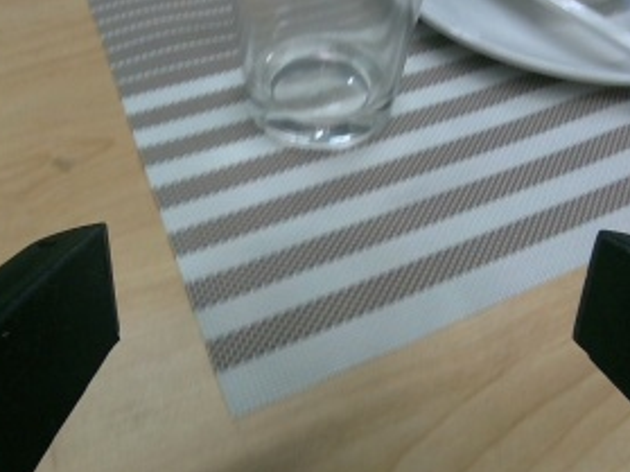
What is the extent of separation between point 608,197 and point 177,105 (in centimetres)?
18.4

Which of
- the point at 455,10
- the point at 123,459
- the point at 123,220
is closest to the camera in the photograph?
the point at 123,459

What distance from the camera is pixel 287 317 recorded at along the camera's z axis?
0.164m

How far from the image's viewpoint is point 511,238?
0.184m

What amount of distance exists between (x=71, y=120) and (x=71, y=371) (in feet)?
0.545

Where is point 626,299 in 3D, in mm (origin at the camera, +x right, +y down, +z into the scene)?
(52, 11, 83)

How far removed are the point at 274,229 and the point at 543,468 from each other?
0.372ft

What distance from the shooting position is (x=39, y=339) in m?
0.068

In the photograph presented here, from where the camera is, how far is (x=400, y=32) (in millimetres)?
172

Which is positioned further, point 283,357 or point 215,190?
point 215,190

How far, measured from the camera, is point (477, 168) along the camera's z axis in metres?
0.202

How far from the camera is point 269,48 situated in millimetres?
167

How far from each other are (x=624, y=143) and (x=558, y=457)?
0.139m

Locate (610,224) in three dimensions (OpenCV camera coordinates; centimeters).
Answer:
(11.3, -0.4, 18.9)

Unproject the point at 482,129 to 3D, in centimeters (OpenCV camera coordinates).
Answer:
(7.2, -4.6, 21.4)

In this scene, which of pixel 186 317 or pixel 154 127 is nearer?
pixel 186 317

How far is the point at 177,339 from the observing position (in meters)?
0.158

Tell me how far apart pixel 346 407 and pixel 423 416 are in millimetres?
23

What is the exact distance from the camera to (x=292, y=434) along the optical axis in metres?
0.144

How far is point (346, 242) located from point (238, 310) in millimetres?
46

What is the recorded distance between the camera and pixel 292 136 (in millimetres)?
198

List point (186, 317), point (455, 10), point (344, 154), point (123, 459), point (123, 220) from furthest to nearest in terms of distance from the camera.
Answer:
1. point (455, 10)
2. point (344, 154)
3. point (123, 220)
4. point (186, 317)
5. point (123, 459)

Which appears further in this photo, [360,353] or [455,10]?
[455,10]
